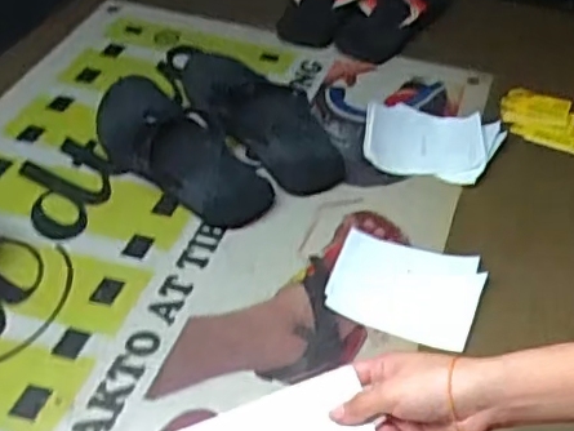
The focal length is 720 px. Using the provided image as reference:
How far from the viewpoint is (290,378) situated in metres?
0.708

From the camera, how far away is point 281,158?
91.5 centimetres

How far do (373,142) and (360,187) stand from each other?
0.230 feet

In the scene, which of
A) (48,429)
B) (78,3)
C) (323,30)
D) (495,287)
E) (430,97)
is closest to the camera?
(48,429)

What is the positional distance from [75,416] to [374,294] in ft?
0.992

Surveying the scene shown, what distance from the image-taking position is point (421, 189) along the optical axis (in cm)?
89.7

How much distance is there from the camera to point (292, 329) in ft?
2.470

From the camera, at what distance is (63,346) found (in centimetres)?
75.6

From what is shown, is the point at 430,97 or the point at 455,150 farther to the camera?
the point at 430,97

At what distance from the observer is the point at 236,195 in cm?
88.9

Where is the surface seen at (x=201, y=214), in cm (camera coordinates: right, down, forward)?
(-9.4, 0.0, 86.9)

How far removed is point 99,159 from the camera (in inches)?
37.32

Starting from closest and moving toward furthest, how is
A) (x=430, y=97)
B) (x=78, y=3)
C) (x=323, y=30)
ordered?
(x=430, y=97), (x=323, y=30), (x=78, y=3)

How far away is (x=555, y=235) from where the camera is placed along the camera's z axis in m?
0.874

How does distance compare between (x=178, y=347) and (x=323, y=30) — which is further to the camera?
(x=323, y=30)

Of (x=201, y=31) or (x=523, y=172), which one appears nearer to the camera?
(x=523, y=172)

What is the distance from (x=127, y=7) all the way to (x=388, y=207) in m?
0.604

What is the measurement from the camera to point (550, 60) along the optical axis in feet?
4.331

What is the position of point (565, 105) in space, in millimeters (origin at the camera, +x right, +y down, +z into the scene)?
(405, -163, 1007)

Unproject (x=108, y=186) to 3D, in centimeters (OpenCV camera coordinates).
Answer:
(-20.6, -3.4, 92.7)

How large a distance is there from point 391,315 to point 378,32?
22.72 inches

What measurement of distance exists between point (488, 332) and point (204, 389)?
0.327 meters

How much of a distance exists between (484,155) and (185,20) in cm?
56.0
